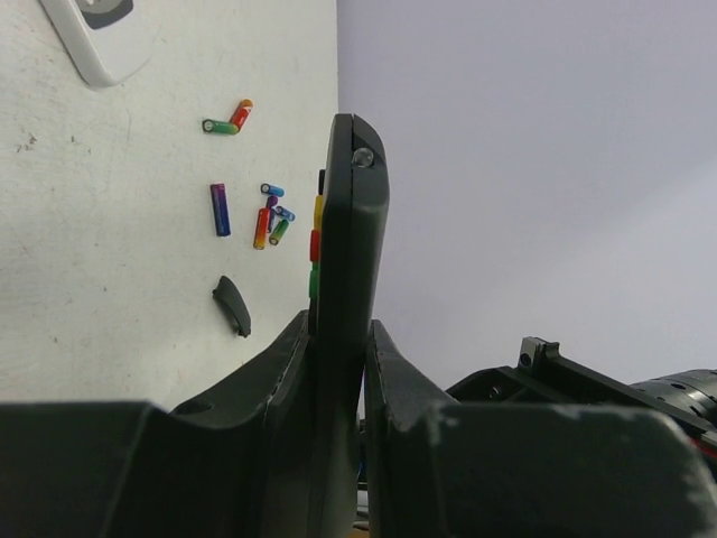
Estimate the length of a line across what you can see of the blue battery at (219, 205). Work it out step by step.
True size ≈ 4.1 cm
Edge pixels: (217, 184), (223, 235)
Apparent size = sqrt((223 - 217)^2 + (235 - 184)^2) = 51 px
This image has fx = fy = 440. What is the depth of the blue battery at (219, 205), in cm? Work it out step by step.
Distance from the camera = focal length * true size / apparent size = 440 * 4.1 / 51 = 35.4 cm
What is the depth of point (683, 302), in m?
0.74
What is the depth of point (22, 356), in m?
0.19
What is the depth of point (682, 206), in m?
0.73
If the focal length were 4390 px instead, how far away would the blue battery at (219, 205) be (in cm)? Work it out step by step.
Distance from the camera = focal length * true size / apparent size = 4390 * 4.1 / 51 = 352.9 cm
